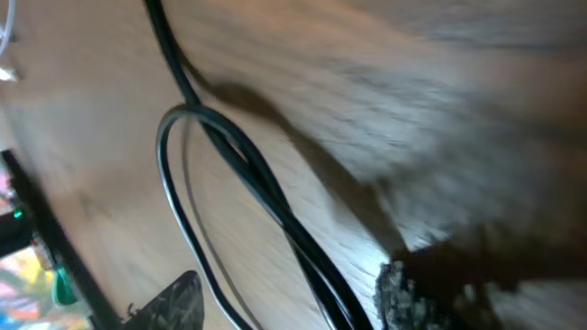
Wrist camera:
Operator: Would you say the spot at (436, 228) is behind the spot at (242, 254), depth-wise, from the camera's view? (Y/N)
Robot: N
Operator: How far into the scene is the spot at (234, 50), counting from the camera, in millimeters?
Robot: about 107 millimetres
Operator: Any idea how far the spot at (183, 231) is from the spot at (413, 310), in millimeters?
Robot: about 120 millimetres
Operator: distance camera the spot at (288, 300)
Answer in millimeters.
Robot: about 133 millimetres
Operator: How far does the camera sit from the spot at (413, 310), in millimeters?
Robot: about 74 millimetres
Operator: The spot at (234, 50) from the spot at (288, 300), distance, in millimeters?
Robot: about 89 millimetres
Operator: what depth is the spot at (183, 231) at
Answer in millimeters.
Robot: about 167 millimetres
Operator: In this picture, how far from the camera is the spot at (397, 220), in millimeters?
Robot: about 86 millimetres
